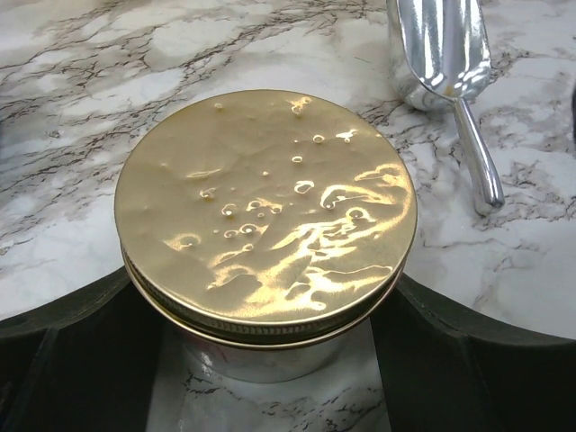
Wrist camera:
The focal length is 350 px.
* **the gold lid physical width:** 7.8 cm
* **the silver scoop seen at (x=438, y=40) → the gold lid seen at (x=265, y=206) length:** 17.6 cm
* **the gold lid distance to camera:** 9.2 cm
